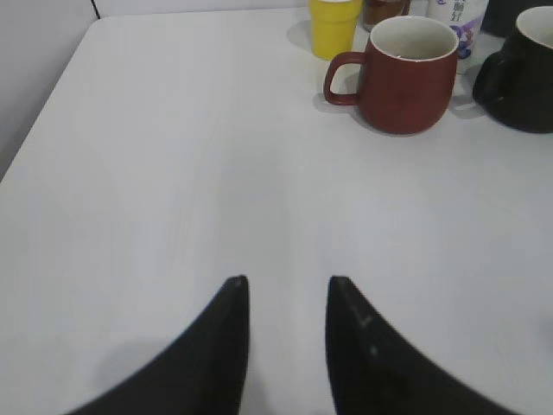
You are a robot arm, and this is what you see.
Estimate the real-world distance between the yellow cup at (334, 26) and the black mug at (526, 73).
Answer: 8 inches
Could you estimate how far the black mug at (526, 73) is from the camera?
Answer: 15 inches
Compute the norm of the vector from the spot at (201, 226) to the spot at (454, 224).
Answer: 8 inches
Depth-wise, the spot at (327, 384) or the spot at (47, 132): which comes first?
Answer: the spot at (327, 384)
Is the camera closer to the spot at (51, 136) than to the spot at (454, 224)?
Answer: no
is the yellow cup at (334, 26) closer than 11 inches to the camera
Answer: no
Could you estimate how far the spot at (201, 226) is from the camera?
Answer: 14 inches
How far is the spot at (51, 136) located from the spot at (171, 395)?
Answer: 17 inches
